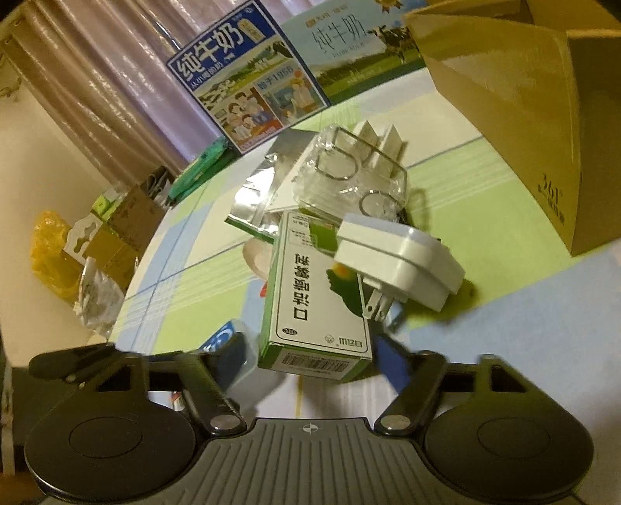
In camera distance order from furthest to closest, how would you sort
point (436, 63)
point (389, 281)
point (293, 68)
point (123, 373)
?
point (293, 68), point (436, 63), point (389, 281), point (123, 373)

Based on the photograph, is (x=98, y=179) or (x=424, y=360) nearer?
(x=424, y=360)

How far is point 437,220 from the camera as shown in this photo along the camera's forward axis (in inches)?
8.14

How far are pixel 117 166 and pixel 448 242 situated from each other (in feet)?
6.729

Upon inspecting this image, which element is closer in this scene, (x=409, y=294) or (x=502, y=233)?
(x=409, y=294)

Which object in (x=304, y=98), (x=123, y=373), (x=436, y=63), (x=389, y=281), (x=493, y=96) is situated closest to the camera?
(x=123, y=373)

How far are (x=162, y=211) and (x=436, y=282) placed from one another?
4.979 feet

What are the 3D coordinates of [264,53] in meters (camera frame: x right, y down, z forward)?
(-0.084, -0.399, 0.425)

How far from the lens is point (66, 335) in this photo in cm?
119.7

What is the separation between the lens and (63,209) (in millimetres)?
1309

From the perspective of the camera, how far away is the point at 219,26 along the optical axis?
37.6cm

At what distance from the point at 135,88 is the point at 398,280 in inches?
68.95

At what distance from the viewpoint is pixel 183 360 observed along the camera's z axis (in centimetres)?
8.8

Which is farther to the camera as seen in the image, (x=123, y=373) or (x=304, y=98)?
(x=304, y=98)

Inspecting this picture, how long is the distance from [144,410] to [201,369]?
0.028 m

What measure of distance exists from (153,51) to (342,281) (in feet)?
5.385

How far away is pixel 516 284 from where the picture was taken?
0.140m

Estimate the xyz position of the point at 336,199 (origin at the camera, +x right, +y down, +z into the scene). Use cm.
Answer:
(2.0, -5.1, 21.0)

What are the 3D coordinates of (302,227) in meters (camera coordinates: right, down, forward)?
(-0.005, -0.027, 0.189)

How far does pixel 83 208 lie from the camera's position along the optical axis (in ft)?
4.747

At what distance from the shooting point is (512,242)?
0.515 feet

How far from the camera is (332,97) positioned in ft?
1.614

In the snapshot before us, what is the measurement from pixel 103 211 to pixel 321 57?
1361mm
